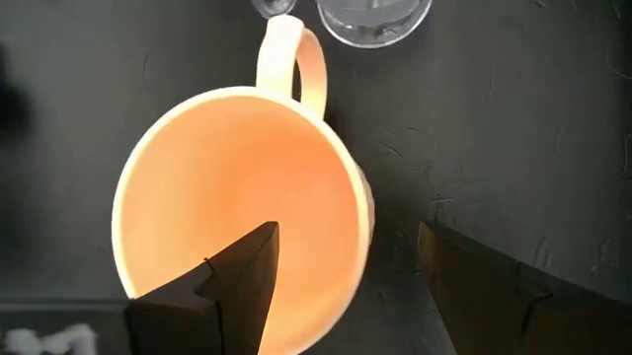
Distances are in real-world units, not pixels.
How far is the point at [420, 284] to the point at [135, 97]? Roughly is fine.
The direct distance between the point at [420, 284] and the point at [135, 97] works out to 20 centimetres.
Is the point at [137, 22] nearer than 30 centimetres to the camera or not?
yes
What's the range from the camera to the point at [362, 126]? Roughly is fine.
In camera coordinates, the point at [362, 126] has a depth of 17 centimetres.
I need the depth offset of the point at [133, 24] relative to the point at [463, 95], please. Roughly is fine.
The point at [133, 24] sits deeper in the scene than the point at [463, 95], by 5 centimetres.
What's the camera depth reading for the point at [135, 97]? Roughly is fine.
The scene depth at the point at [135, 97] is 21 centimetres.
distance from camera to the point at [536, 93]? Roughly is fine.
The image puts the point at [536, 93] at a depth of 15 centimetres.
